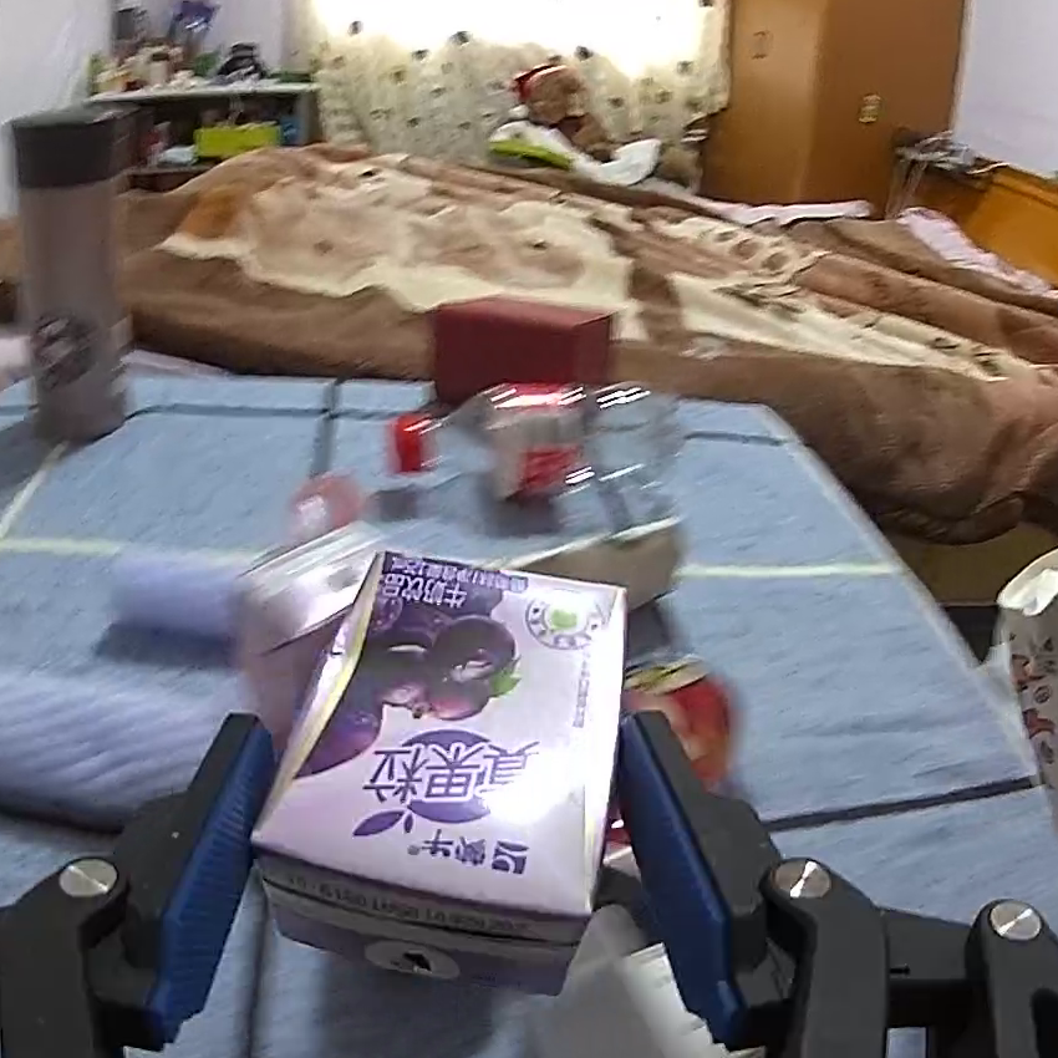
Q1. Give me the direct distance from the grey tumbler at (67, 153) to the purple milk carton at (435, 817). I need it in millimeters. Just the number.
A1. 393

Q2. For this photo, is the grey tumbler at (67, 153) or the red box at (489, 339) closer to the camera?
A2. grey tumbler

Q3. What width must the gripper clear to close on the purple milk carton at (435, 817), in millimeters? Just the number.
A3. 49

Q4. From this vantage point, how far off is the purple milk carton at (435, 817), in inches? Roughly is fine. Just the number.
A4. 4

